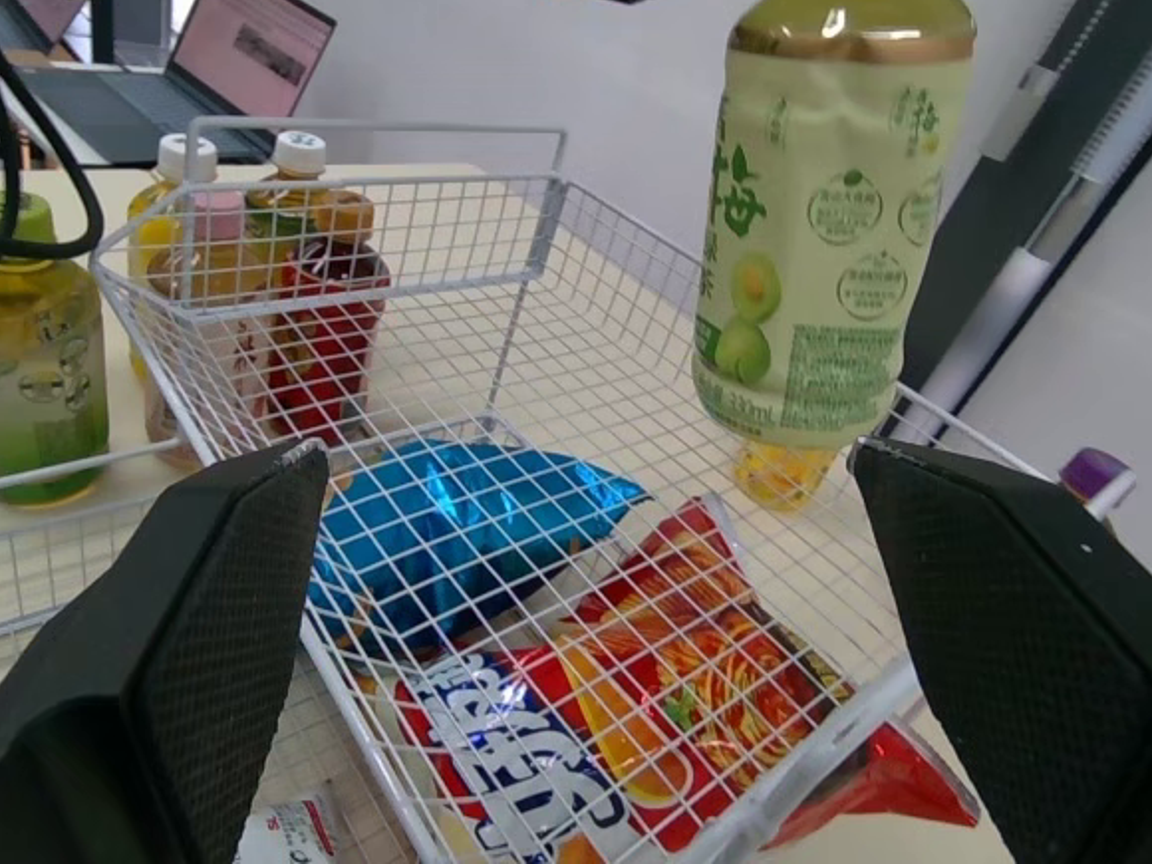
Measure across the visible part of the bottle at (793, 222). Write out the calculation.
Actual size ≈ 5.4 cm
Edges: (710, 209), (930, 244)
Size in the image = √((930 - 710)² + (244 - 209)²) = 223 px
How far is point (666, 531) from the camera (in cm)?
34.5
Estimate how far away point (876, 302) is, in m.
0.19
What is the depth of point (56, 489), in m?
0.38
